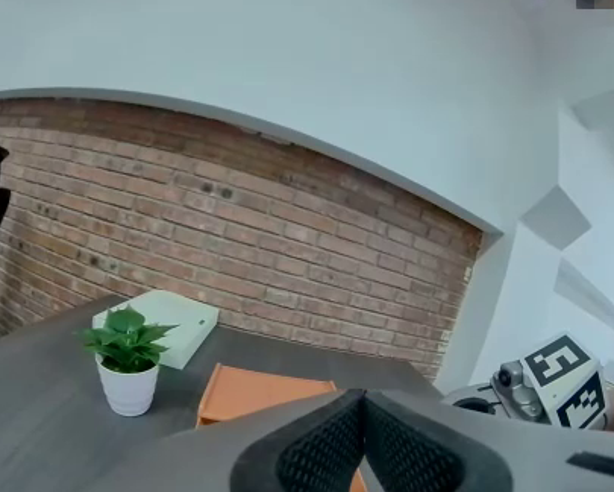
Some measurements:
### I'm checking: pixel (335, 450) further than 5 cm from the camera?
yes

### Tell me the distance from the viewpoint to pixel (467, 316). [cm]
around 83.2 cm

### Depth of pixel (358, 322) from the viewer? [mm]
around 850 mm

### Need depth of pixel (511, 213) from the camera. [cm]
around 75.0 cm

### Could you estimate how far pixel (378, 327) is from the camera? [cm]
around 85.7 cm

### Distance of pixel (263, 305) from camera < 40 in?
yes

